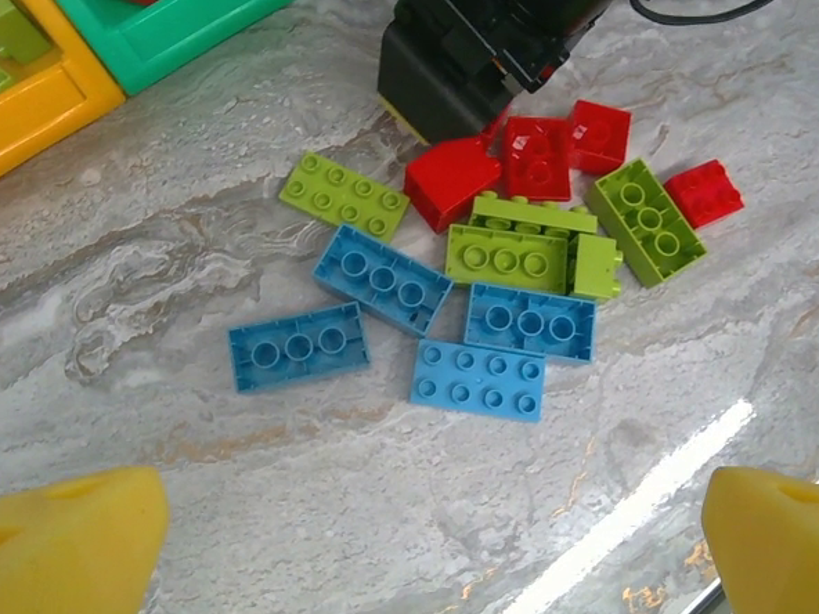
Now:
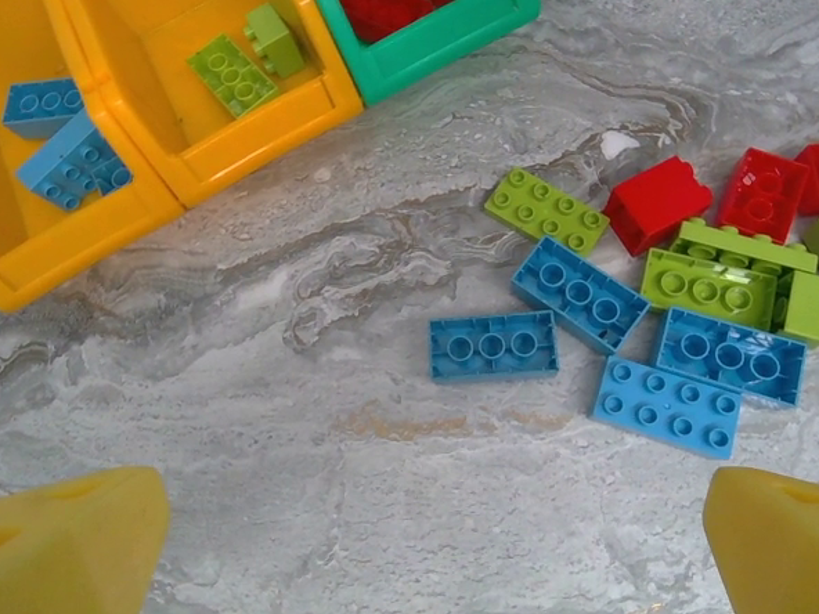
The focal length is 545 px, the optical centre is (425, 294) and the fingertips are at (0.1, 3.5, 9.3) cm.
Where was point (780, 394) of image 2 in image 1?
[578, 352]
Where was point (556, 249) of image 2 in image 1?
[356, 236]
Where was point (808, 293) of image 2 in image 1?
[592, 254]
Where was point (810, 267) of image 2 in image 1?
[591, 228]
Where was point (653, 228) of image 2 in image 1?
[448, 205]
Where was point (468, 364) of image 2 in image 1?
[277, 370]
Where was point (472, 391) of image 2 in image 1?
[289, 396]
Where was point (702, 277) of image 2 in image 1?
[501, 247]
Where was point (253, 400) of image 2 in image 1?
[37, 448]
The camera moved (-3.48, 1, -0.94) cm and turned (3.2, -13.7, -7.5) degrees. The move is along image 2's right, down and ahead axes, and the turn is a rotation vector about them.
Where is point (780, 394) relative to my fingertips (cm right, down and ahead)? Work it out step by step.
In image 1: (578, 352)
Lens distortion: too large to triangulate
Depth by eye ≈ 25.2 cm
Right of the camera ≈ 16.7 cm
Down from the camera ≈ 4.7 cm
From the fingertips = (right, down, depth) - fingertips = (16.7, 4.7, 25.2) - (0.1, 3.5, 9.3) = (16.6, 1.2, 15.9) cm
Between the fingers? no
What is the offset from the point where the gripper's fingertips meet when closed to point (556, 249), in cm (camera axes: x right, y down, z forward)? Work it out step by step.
In image 1: (356, 236)
Lens distortion: small
With the camera's turn undone = (356, 236) rotated by (-3.2, 13.7, 7.5) degrees = (493, 267)
Disparity in x = 493 - 556 = -63 px
Pixels from centre = 493 - 425 = 68 px
Depth = (focal length * move right - pixels from centre * move ahead) / disparity = (545 * (-3.48) - 68 * (-0.94)) / (-63) = (-1896.6 - (-63.92)) / (-63) = -1832.68 / (-63) = 29.1 cm
Right of the camera = (x - centre x) * depth / focal length = (556 - 425) * 29.1 / 545 = 7.0 cm
Down from the camera = (y - centre y) * depth / focal length = (249 - 294) * 29.1 / 545 = -2.4 cm
From the fingertips = (right, down, depth) - fingertips = (7.0, -2.4, 29.1) - (0.1, 3.5, 9.3) = (6.9, -5.9, 19.8) cm
Between the fingers? no
